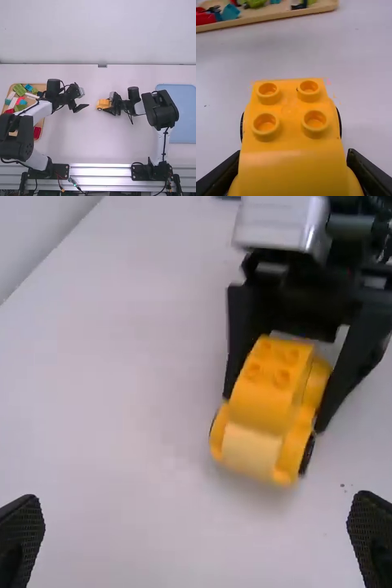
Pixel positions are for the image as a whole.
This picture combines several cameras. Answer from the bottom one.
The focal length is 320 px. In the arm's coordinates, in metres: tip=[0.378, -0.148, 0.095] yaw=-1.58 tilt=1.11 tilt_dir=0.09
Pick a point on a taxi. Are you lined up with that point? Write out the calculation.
Taxi: pixel (267, 410)
Spot straight below the gripper: (236, 572)
Error right in the picture ≈ 0.028 m
Error up in the picture ≈ 0.066 m
Picture right, in the arm's axes = (cos(yaw), sin(yaw)) = (cos(-1.58), sin(-1.58)) = (-0.009, -1.000)
Picture up, in the arm's axes = (-sin(yaw), cos(yaw)) = (1.000, -0.009)
Move = error right · picture right + error up · picture up = 0.028 · (-0.009, -1.000) + 0.066 · (1.000, -0.009) = (0.066, -0.029) m
New position = tip + move = (0.378, -0.148) + (0.066, -0.029) = (0.444, -0.177) m
Distance to move = √(0.066² + (-0.029)²) = 0.072 m
Lined up (within 0.02 m)? 0.072 ≥ 0.02, so no
